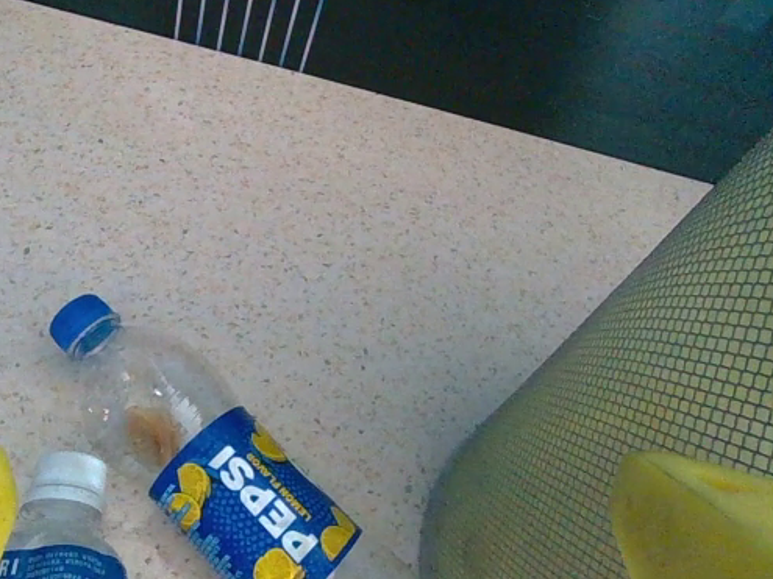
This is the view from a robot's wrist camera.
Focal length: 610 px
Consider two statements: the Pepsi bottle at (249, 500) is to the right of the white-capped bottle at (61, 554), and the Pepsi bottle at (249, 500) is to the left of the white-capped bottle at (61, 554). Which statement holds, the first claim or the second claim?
the first claim
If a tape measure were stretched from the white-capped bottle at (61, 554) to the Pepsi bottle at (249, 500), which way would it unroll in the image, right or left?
right
